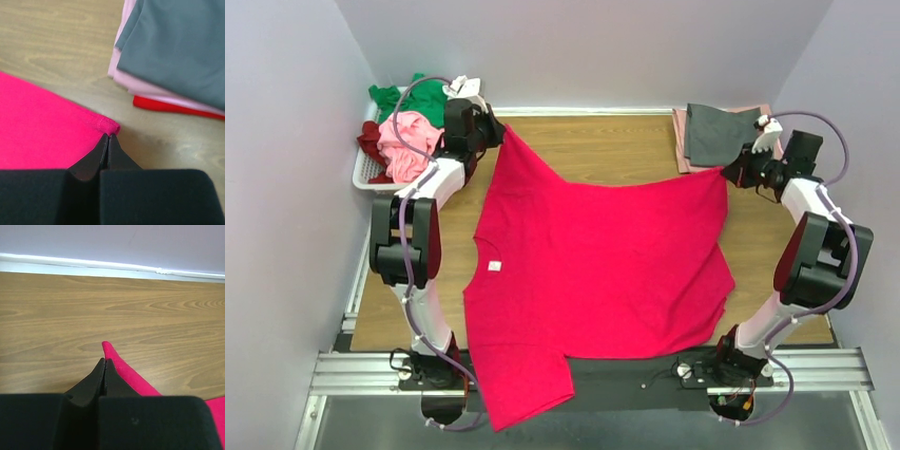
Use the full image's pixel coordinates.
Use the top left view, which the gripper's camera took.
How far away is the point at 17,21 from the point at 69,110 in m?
0.22

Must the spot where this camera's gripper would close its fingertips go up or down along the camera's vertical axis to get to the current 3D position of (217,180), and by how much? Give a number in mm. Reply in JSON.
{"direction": "down", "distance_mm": 63}

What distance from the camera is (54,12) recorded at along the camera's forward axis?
0.33 metres

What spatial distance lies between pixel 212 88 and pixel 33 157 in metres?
0.27

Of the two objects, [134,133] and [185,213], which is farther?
[134,133]

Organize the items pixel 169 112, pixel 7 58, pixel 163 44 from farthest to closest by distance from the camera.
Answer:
pixel 7 58 → pixel 169 112 → pixel 163 44

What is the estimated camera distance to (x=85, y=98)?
28.9cm

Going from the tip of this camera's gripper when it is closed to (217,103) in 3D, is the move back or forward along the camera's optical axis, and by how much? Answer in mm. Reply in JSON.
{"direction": "forward", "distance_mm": 41}

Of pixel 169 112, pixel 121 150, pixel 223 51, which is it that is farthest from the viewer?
pixel 169 112

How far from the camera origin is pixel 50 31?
330 mm

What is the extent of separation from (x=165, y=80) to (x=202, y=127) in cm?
8.4

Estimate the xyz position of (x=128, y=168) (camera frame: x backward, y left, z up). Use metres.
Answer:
(-0.080, -0.007, -0.024)

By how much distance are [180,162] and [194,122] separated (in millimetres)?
57

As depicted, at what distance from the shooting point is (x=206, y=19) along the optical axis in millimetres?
199

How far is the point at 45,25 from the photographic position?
0.34 meters

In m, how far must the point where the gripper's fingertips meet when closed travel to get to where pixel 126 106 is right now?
0.13

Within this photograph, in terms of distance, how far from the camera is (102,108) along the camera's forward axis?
0.28 metres

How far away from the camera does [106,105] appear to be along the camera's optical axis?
0.912ft

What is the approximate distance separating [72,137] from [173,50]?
0.615ft

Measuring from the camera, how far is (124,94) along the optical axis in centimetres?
27.3

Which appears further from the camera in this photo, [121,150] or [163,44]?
[163,44]

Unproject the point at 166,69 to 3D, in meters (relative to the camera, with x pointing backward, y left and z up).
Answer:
(-0.210, -0.062, 0.049)

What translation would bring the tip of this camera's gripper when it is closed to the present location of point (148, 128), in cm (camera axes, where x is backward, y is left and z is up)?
(-10.6, -5.3, -0.2)

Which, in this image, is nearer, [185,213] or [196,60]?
[185,213]

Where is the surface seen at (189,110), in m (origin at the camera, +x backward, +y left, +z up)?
(-0.231, -0.097, 0.003)

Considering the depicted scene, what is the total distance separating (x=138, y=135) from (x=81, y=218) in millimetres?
210

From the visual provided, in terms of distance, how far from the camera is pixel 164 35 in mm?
215
